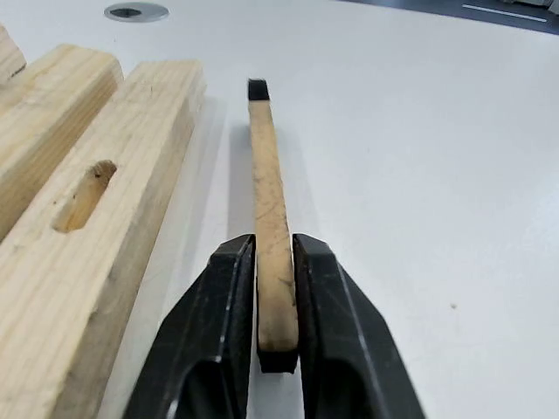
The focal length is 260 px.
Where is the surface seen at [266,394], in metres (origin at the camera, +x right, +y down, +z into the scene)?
(-0.003, 0.051, 0.080)

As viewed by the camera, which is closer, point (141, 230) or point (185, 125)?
point (141, 230)

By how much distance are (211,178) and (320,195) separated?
2.21 inches

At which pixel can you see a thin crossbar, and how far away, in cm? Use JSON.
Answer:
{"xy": [267, 166], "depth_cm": 12.0}

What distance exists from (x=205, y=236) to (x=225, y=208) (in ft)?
0.06

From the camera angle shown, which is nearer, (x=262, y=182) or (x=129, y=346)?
(x=129, y=346)

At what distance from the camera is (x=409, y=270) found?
0.12 meters

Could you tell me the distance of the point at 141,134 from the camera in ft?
0.37

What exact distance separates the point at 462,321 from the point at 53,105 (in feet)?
0.63

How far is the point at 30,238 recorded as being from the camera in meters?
0.08

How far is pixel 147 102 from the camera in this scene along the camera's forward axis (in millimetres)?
128

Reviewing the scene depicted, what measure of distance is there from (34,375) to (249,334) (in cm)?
5.1

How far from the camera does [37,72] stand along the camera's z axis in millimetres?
129

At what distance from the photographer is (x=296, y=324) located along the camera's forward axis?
0.08 meters

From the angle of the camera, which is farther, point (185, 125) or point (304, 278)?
point (185, 125)

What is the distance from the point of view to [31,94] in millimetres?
118

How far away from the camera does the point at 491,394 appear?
0.290 feet

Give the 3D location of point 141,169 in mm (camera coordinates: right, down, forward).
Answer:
(-51, -22, 100)
